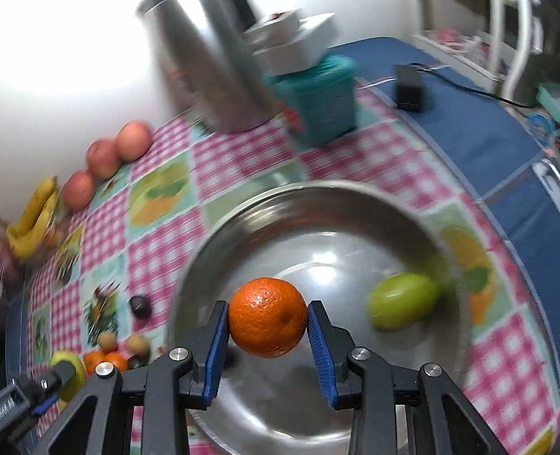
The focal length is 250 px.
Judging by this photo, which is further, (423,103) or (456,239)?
(423,103)

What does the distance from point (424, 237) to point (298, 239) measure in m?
0.109

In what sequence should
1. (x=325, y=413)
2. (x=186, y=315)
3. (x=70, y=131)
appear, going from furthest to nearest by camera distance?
(x=70, y=131), (x=186, y=315), (x=325, y=413)

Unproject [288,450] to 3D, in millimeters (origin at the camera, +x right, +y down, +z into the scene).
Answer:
(9, 164, 129)

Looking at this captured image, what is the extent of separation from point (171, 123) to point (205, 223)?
270 millimetres

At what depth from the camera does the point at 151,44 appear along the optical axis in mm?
294

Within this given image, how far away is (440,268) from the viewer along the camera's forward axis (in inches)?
5.96

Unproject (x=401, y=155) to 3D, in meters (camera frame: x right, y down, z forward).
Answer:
(0.129, -0.077, 0.235)

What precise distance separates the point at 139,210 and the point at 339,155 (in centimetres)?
27.3

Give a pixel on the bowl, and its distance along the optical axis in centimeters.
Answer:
(227, 233), 21.6 centimeters

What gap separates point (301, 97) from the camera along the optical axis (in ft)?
0.687

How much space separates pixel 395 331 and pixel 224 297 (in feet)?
0.487

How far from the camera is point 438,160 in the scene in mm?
219

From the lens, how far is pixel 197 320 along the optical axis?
0.198 m

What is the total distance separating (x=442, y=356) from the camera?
0.426 ft

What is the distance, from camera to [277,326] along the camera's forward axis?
0.101 metres

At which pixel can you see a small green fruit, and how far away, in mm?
[403, 300], 145 mm

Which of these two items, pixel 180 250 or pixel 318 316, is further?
pixel 180 250

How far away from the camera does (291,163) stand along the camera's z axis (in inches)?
10.60
